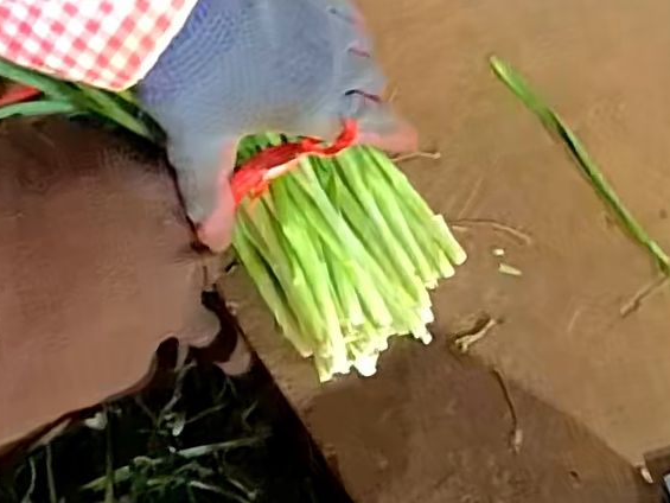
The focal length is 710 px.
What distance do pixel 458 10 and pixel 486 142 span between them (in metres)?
0.08

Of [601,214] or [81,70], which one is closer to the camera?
[81,70]

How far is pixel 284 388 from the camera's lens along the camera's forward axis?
367 mm

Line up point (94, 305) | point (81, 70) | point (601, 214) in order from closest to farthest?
1. point (81, 70)
2. point (94, 305)
3. point (601, 214)

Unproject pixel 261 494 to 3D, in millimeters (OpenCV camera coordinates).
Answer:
(-62, 203, 591)

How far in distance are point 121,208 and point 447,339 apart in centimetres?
18.0

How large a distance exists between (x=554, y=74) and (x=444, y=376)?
0.19 meters

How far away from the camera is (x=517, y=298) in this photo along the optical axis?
1.262 ft

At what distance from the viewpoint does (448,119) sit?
1.326 ft

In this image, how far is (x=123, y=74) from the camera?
0.26 meters

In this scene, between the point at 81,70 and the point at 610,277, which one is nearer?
the point at 81,70

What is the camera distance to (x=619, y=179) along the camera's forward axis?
1.349 ft

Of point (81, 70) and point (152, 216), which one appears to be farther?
point (152, 216)

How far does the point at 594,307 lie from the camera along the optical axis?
387 millimetres

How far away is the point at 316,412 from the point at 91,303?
0.13 meters

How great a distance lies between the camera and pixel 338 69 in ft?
1.02

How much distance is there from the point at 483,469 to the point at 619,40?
0.26 metres

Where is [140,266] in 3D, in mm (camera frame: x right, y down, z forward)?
(-86, 7, 308)

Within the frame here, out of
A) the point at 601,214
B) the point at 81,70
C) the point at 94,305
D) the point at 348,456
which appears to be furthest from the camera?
the point at 601,214

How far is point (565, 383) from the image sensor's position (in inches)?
14.79

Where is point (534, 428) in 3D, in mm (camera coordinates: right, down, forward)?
(102, 91, 369)

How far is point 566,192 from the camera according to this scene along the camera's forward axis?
1.315 ft

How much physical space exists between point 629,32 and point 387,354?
0.24 metres
